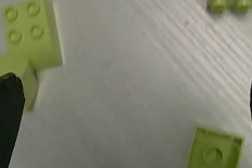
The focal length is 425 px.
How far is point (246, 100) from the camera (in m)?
0.285
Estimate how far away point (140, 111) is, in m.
0.292
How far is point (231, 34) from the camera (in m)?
0.293
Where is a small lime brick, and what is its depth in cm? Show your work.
Pixel: (215, 155)
Edges: (189, 150), (238, 162)
Size in the image = √((238 − 189)² + (162 − 150)²) = 50 px
True size ≈ 3.1 cm
Depth = focal length × true size ÷ size in the image = 425 × 3.1 ÷ 50 = 26.4 cm
